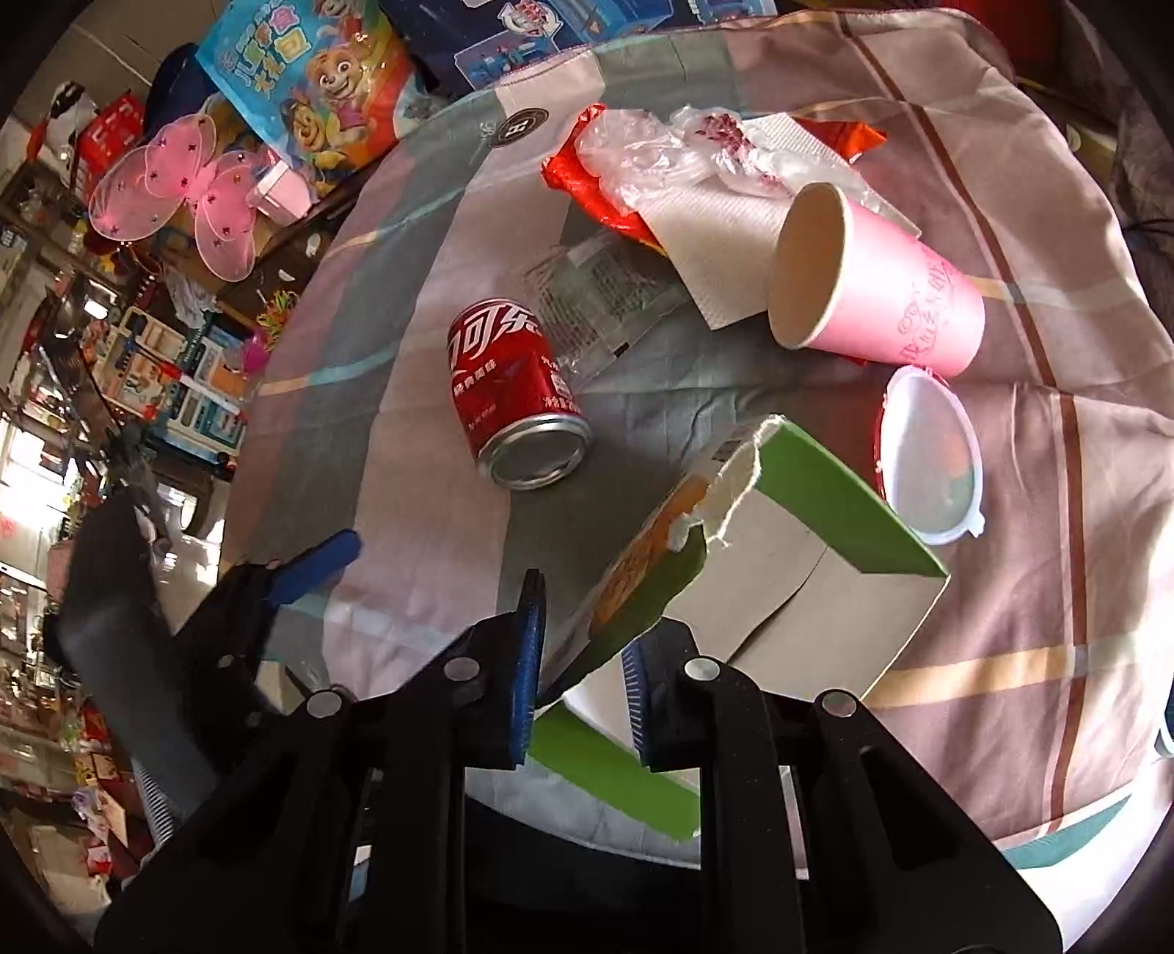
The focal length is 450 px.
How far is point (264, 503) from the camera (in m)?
0.37
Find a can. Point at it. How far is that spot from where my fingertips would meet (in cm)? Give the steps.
Where the fingertips would meet: at (584, 597), depth ≈ 12.9 cm
Can: at (513, 388), depth ≈ 20.0 cm
Ahead = object depth - fingertip depth = 20.0 - 12.9 = 7.1 cm
Right of the fingertips ≈ -3.2 cm
Down from the fingertips ≈ -7.5 cm
Distance = sqrt(ahead^2 + right^2 + down^2) = sqrt(7.1^2 + (-3.2)^2 + (-7.5)^2) = 10.8 cm
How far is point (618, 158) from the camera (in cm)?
18.4
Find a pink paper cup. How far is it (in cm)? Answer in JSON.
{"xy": [872, 293], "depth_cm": 12.3}
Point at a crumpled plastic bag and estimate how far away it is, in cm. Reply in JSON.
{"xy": [660, 147], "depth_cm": 17.6}
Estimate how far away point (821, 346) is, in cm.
14.8
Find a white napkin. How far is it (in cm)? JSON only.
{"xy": [726, 219], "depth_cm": 19.6}
